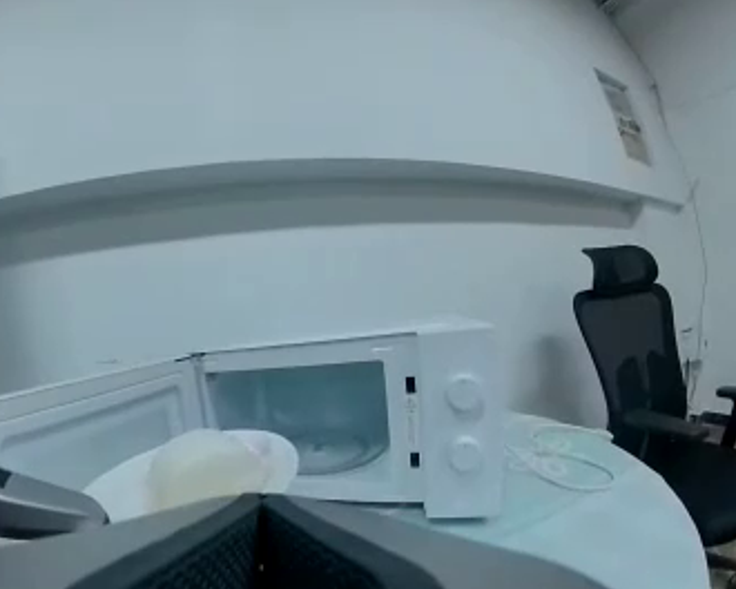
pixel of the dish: column 199, row 465
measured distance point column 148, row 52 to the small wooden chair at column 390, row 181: not in the image
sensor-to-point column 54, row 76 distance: 0.625 m
